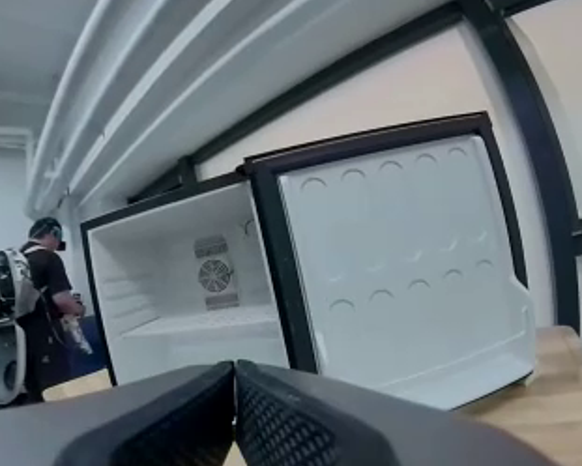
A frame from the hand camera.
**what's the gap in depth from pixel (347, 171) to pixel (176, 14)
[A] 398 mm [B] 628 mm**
A

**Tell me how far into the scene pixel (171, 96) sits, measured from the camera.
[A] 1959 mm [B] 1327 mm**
B

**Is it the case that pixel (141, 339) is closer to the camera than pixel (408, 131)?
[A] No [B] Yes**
A

